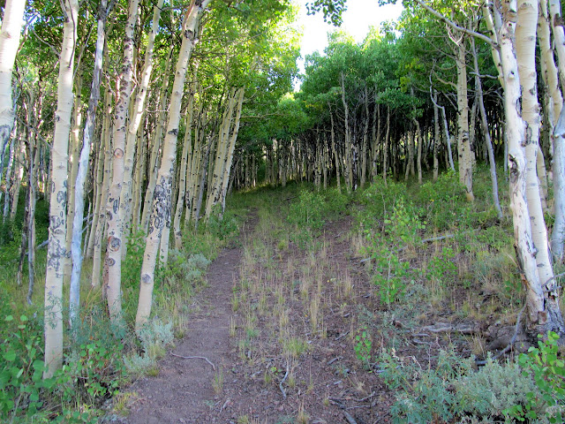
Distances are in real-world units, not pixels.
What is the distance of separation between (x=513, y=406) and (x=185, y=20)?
20.6 feet

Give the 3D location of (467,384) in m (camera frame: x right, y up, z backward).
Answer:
(1.62, -1.52, -3.03)

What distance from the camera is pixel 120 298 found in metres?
5.26

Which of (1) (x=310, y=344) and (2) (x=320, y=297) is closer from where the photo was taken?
(1) (x=310, y=344)

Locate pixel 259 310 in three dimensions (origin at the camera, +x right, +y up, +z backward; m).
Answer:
(-0.41, -1.72, -6.02)

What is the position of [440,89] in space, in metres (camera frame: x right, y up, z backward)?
(7.05, 5.47, -15.45)

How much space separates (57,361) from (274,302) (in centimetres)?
338

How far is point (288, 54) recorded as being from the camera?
12.5 m

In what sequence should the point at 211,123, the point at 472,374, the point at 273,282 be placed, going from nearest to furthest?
1. the point at 472,374
2. the point at 273,282
3. the point at 211,123

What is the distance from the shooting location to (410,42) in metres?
11.5

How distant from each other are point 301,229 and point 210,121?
25.2 feet

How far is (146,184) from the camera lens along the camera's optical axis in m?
27.0

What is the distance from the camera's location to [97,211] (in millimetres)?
9625

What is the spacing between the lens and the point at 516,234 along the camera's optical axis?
3633mm

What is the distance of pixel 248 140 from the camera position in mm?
24656

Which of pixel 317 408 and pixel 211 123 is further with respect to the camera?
pixel 211 123

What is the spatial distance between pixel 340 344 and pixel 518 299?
2369mm

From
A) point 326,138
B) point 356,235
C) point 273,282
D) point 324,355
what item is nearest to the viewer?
point 324,355

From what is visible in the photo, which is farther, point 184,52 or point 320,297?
point 320,297

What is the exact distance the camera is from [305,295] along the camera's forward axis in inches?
253

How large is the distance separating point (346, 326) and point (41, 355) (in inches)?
162

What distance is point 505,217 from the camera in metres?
7.96

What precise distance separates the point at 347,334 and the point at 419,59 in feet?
34.7
